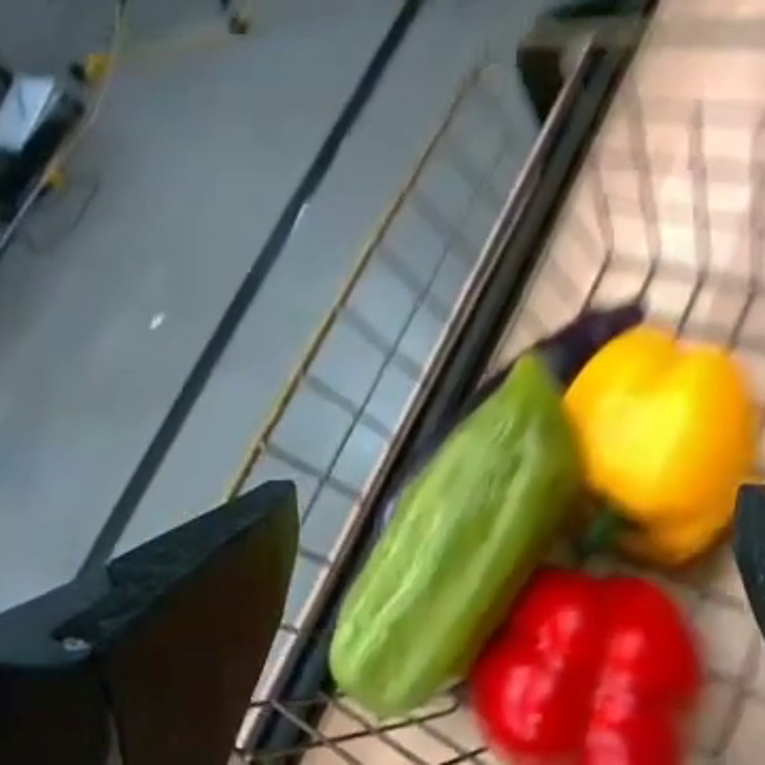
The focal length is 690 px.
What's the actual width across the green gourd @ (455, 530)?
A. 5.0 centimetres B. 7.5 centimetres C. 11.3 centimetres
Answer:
A. 5.0 centimetres
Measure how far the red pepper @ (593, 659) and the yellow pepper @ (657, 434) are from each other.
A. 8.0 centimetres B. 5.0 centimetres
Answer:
A. 8.0 centimetres
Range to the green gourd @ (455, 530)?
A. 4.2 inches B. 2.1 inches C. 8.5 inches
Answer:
C. 8.5 inches
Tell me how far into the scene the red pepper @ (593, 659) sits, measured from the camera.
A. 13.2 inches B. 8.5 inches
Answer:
B. 8.5 inches
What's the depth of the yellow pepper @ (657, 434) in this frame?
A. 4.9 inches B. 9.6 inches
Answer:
B. 9.6 inches
